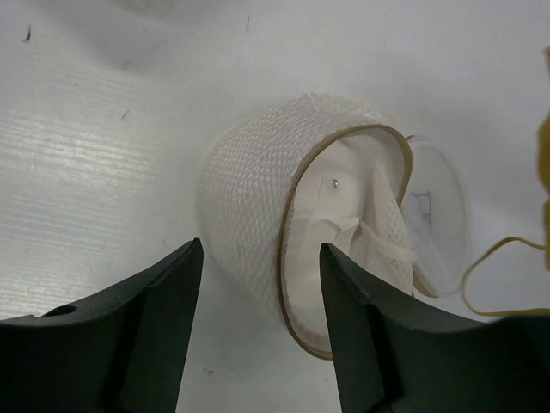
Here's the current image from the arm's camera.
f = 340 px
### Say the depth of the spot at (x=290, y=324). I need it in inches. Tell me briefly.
The depth of the spot at (x=290, y=324) is 6in.

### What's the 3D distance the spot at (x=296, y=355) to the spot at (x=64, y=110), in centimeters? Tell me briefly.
The actual distance between the spot at (x=296, y=355) and the spot at (x=64, y=110) is close to 28cm.

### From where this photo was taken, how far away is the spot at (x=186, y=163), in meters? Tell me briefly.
Looking through the camera, the spot at (x=186, y=163) is about 0.27m away.

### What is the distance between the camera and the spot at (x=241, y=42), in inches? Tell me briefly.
The estimated depth of the spot at (x=241, y=42) from the camera is 11in.

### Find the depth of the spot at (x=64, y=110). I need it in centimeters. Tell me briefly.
From the lens, the spot at (x=64, y=110) is about 24cm away.

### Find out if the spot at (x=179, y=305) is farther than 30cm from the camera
no

